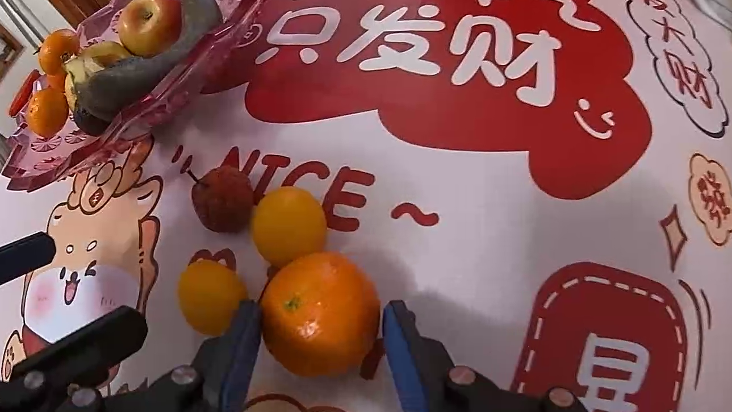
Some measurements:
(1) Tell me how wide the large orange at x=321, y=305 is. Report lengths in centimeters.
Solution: Something like 4.0 cm.
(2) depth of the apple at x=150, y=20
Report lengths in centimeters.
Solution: Maybe 22.4 cm.
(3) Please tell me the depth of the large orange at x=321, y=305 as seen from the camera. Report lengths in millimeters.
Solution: Estimated at 109 mm.
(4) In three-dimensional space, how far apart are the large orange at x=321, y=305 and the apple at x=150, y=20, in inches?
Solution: ~10.2 in
